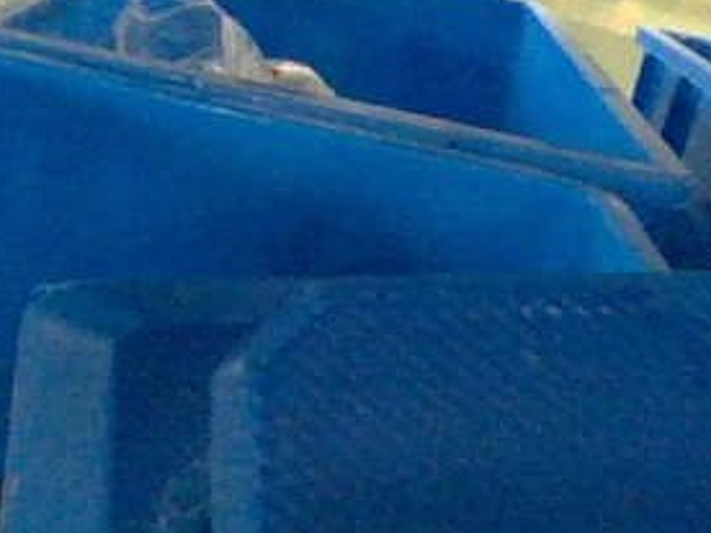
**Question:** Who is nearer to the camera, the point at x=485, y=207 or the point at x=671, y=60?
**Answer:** the point at x=485, y=207

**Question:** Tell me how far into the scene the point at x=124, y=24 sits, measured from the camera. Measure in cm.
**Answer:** 72.6 cm

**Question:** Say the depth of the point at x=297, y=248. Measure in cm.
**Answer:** 47.7 cm

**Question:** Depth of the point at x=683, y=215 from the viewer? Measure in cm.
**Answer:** 50.0 cm

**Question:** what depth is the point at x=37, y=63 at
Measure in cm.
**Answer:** 45.0 cm

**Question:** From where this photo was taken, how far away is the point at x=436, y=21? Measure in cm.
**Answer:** 90.1 cm

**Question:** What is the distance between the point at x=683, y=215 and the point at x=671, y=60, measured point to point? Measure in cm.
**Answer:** 37.5 cm

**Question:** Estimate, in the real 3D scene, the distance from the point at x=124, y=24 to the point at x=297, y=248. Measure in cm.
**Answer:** 32.9 cm

